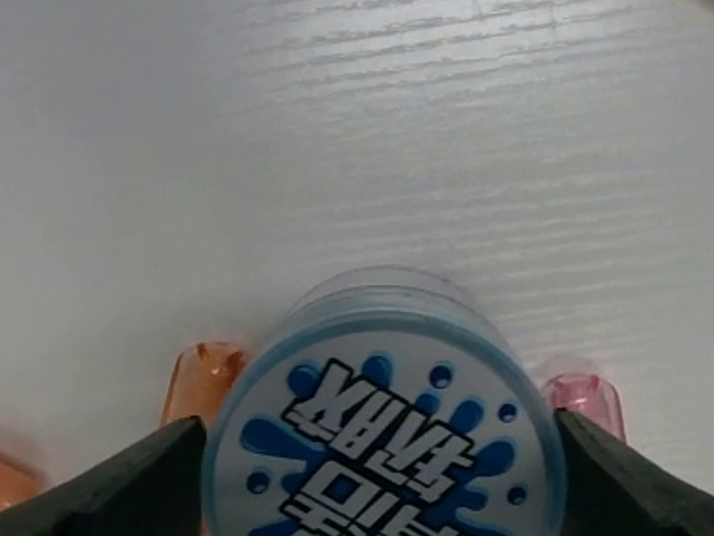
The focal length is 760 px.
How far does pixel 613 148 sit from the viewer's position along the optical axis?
189 mm

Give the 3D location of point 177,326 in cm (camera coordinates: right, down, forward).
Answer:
(-4.6, 1.5, 19.5)

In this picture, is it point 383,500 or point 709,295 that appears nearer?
point 383,500

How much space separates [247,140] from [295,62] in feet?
0.072

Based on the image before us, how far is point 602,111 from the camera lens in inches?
7.42

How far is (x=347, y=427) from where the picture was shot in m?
0.127

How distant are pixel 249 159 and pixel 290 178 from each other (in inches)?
0.42

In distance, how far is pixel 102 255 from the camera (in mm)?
194

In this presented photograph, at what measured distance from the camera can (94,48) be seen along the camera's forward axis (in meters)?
0.189

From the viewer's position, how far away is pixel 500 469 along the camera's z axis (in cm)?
12.8

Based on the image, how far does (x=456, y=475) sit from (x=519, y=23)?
0.114 meters

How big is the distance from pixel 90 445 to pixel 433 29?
0.449ft

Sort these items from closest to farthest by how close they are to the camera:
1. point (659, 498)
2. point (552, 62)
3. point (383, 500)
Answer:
point (659, 498) < point (383, 500) < point (552, 62)

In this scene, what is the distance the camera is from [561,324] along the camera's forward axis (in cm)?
19.4

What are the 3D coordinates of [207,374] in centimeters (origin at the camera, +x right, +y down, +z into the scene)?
(-3.7, 2.6, 18.8)

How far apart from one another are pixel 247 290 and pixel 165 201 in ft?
0.097

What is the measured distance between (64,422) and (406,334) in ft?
0.379

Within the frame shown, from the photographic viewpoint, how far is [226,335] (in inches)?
7.70

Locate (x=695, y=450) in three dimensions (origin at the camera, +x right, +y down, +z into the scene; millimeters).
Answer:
(93, 50, 197)

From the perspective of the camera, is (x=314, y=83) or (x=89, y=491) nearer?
(x=89, y=491)

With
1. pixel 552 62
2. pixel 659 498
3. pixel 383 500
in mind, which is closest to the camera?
pixel 659 498

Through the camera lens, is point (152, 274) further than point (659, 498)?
Yes

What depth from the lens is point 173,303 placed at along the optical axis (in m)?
0.195
